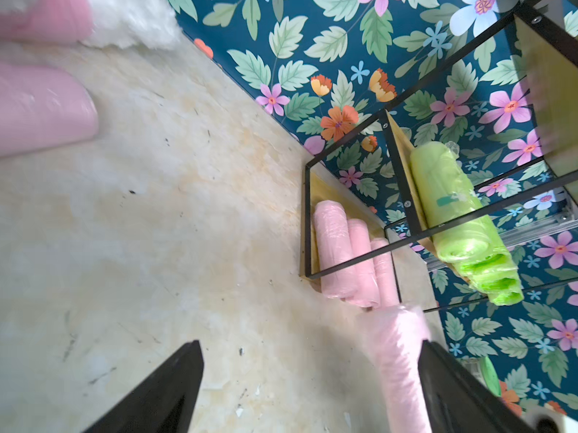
The sideways correction needed to align the end effector with the pale pink roll at (338, 284) is 3.1 centimeters right.
Looking down the gripper's axis, the fingertips are behind the light green roll at (445, 187) by 19.2 centimeters.
To bring the tool in line with the light green roll at (445, 187), nudge it right.
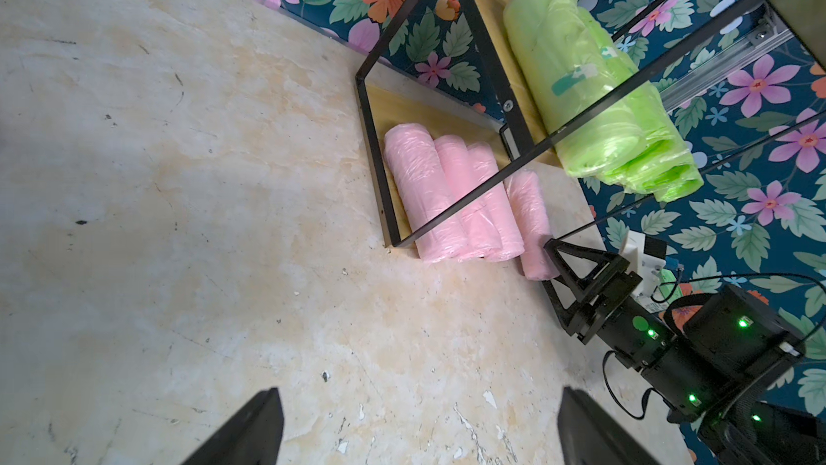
The sideways correction needed to align the end effector with the pale pink roll at (411, 156) is 1.6 centimeters left.
Looking down the gripper's axis, the fingertips are behind the pale pink roll at (411, 156) by 26.6 centimeters.
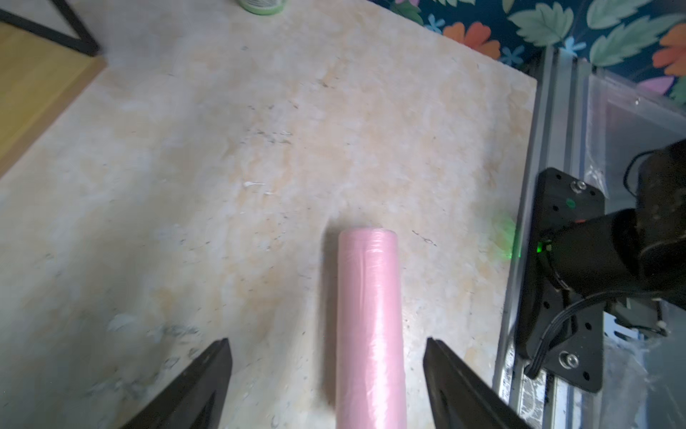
The sideways correction needed to align the end effector with the pink roll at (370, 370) is 2.5 centimeters right.
Looking down the gripper's axis, the fingertips are behind the pink roll by 3.5 centimeters.
